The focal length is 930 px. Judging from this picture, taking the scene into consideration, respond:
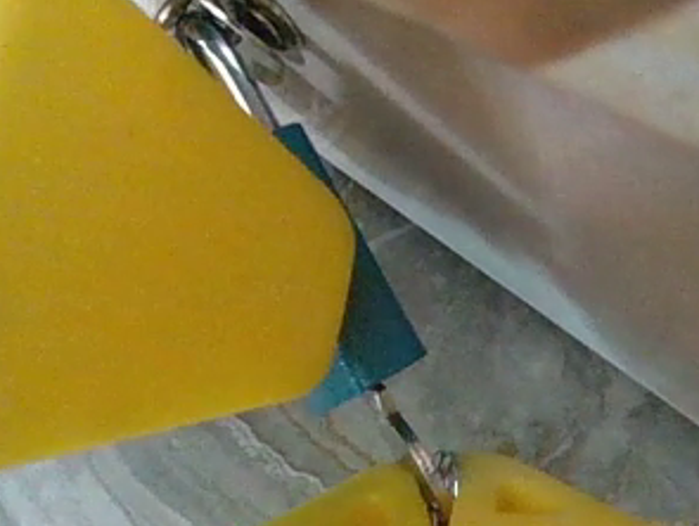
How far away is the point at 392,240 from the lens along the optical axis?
152 mm

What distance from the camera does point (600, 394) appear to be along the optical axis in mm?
127

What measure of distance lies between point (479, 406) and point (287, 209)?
0.074 meters

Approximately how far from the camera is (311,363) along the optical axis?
7.1 centimetres

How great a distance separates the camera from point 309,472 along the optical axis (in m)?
0.140

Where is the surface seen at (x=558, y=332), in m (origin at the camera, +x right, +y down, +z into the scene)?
(0.030, 0.010, 0.133)

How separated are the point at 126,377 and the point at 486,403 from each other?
8.4 centimetres

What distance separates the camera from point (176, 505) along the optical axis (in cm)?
14.8

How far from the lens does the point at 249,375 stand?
0.065 meters

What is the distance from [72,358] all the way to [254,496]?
94mm

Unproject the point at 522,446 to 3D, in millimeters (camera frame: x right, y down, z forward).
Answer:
(24, 25, 128)

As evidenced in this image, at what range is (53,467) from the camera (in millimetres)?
161

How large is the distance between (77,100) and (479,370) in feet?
0.309

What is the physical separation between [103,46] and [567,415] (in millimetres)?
93

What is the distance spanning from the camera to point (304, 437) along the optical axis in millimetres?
143

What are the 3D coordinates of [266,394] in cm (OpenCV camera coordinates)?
(-0.6, 0.9, 6.7)

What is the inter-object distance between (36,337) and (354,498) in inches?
1.66

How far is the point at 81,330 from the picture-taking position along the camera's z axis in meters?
0.054
